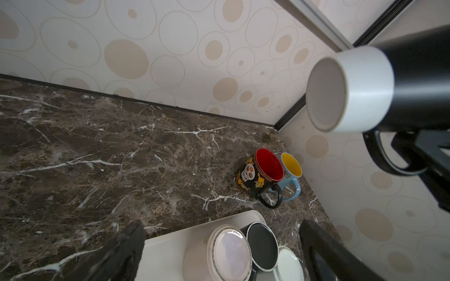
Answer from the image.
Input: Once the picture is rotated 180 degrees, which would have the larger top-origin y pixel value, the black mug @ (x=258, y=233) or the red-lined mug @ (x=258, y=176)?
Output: the red-lined mug
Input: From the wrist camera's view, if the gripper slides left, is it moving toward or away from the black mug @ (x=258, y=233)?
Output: away from
